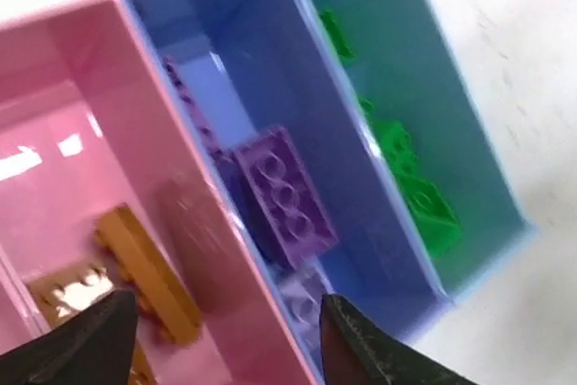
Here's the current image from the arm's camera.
Question: By how much, and which way, is the purple lego at column 274, row 172 off to the side of the gripper in mm?
Answer: right 19 millimeters

Question: By how much, and which way, is the orange lego at column 143, row 266 off to the side of the gripper in mm?
Answer: left 38 millimeters

Question: How far forward along the tool axis does the purple lego at column 274, row 172 sit relative to the gripper's fingertips in mm?
Answer: 110 millimeters

Question: how far do I still have to push forward to be even with the orange lego at column 143, row 266
[mm]
Answer: 56 millimeters

